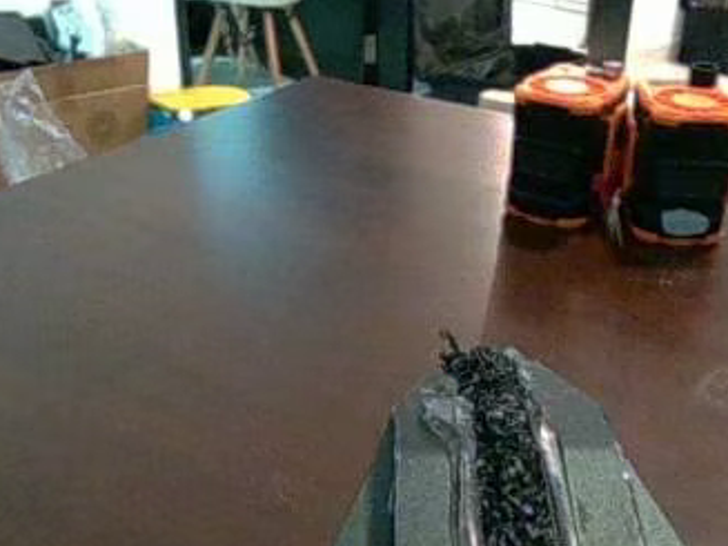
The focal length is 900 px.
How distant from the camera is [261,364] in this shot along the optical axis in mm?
410

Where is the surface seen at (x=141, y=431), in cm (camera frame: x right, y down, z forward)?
(-9.0, 6.4, 36.6)

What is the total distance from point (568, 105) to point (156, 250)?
0.25 meters

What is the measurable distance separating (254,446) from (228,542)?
2.06 inches

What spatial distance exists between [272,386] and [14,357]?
4.86 inches

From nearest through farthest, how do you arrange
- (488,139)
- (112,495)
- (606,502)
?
1. (606,502)
2. (112,495)
3. (488,139)

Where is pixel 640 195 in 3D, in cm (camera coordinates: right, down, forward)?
(15.7, -4.4, 50.8)

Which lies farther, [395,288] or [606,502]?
[395,288]

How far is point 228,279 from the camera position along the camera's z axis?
48.4 centimetres

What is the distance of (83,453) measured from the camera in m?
0.35

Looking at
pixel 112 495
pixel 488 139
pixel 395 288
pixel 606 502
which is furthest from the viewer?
pixel 488 139

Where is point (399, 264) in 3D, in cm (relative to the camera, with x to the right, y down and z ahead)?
(2.0, -0.4, 49.5)

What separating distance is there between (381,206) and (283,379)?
0.20 metres

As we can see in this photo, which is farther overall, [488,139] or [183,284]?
[488,139]

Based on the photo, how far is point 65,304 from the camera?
0.46 m

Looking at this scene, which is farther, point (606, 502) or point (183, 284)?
point (183, 284)

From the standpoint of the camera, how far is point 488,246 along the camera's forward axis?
20.19 inches

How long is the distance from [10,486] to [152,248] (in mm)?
205

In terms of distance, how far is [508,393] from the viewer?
9.0 centimetres

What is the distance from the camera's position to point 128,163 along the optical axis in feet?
2.10

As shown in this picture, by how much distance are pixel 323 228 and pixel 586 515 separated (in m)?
0.47

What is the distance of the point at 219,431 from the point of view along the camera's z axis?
1.196 feet

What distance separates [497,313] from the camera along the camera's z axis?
44.6cm
